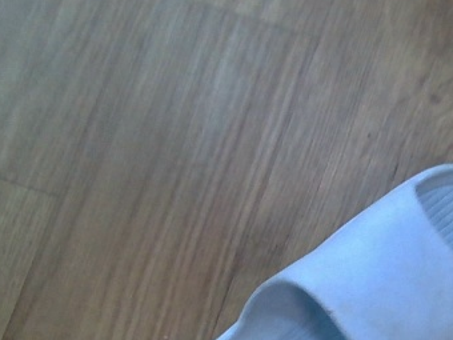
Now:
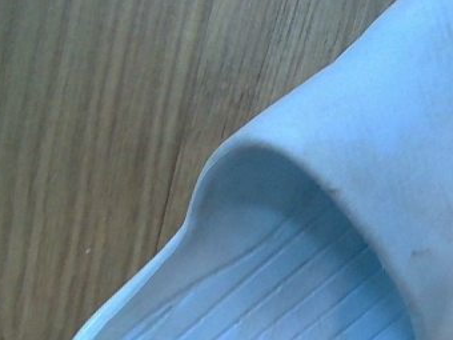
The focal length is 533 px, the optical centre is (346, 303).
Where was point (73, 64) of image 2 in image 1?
[174, 221]
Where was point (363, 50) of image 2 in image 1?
[352, 233]
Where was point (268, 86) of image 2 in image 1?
[293, 242]
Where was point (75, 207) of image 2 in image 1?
[161, 308]
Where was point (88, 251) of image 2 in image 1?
[166, 337]
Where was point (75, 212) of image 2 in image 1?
[161, 312]
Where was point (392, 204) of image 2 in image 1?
[362, 320]
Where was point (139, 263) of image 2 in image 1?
out of view
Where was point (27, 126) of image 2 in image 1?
[139, 256]
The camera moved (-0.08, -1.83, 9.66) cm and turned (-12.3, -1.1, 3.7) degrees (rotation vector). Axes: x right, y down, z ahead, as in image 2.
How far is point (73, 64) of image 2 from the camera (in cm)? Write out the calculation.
Match in image 1: (174, 221)
Lens distortion: small
With the camera's turn undone = (174, 221) rotated by (12.3, 1.1, -3.7) degrees = (167, 111)
Parallax in x = 167 - 73 = 94 px
Pixels from centre = 167 - 346 = -179 px
Depth = (focal length * move right - pixels from centre * move ahead) / parallax = (533 * (-0.08) - (-179) * 9.66) / 94 = (-42.64 - (-1729.14)) / 94 = 1686.5 / 94 = 17.9 cm
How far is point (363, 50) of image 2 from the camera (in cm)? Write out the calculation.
Match in image 1: (352, 233)
Lens distortion: small
With the camera's turn undone = (352, 233) rotated by (12.3, 1.1, -3.7) degrees = (354, 111)
Parallax in y = 111 - 50 = 61 px
Pixels from centre = 111 - 303 = -192 px
Depth = (focal length * move down - pixels from centre * move ahead) / parallax = (533 * (-1.83) - (-192) * 9.66) / 61 = (-975.39 - (-1854.72)) / 61 = 879.33 / 61 = 14.4 cm
